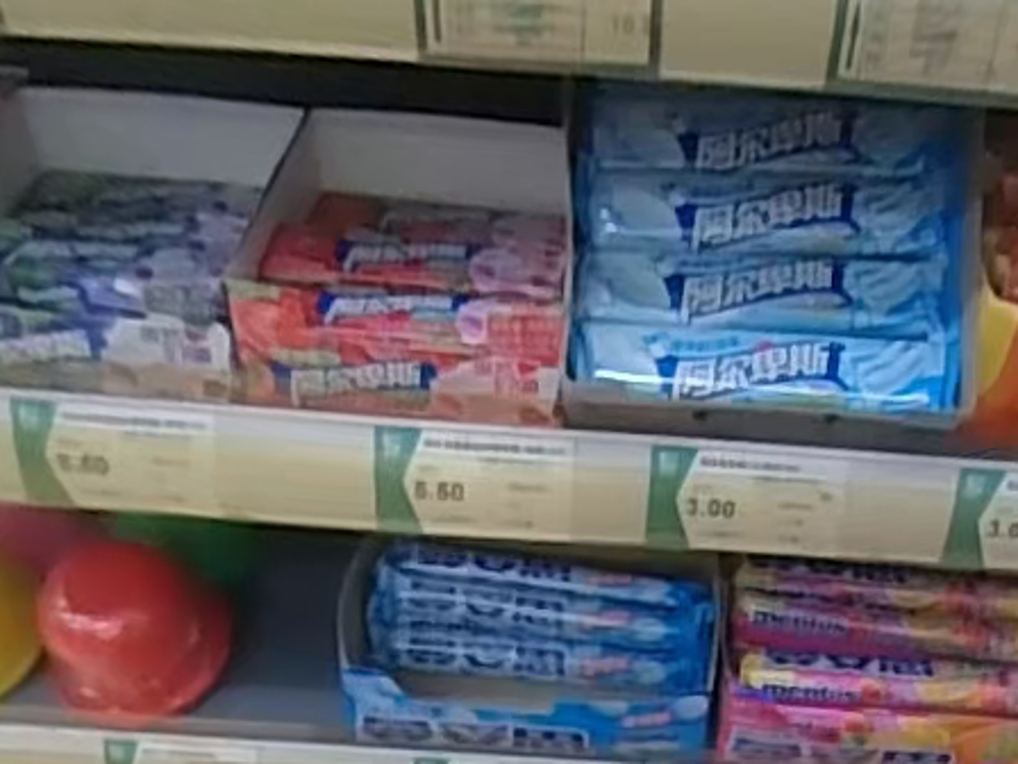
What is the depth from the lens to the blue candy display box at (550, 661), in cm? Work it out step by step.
Opposite edges: (339, 636), (717, 663)
Actual size across the view ≈ 18.2 cm
Size in pixels = √((717 - 339)² + (663 - 636)²) = 379 px
Focal length ≈ 1300 px
Depth = focal length · actual size / size in pixels = 1300 · 18.2 / 379 = 62.4 cm
